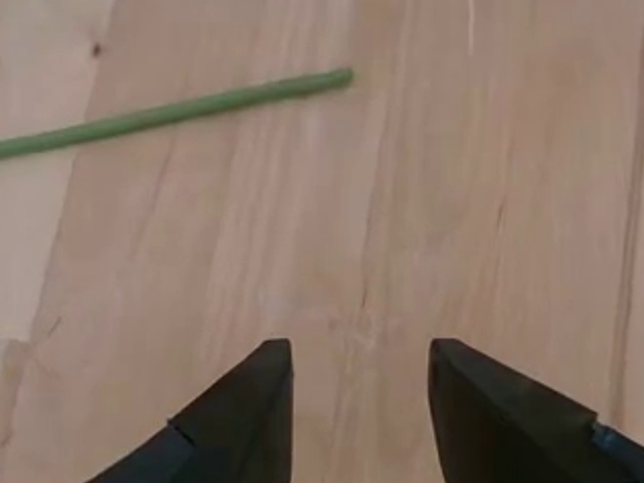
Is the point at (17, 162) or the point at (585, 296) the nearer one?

The point at (17, 162).

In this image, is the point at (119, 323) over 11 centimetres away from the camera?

Yep.

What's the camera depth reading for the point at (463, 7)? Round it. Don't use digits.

Twenty-four centimetres.

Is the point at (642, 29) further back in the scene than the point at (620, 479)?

Yep.

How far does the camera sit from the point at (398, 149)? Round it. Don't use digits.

Twenty-two centimetres.

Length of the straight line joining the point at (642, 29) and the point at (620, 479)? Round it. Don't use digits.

Twenty-four centimetres.

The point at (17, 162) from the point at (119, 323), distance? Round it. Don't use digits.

Six centimetres.

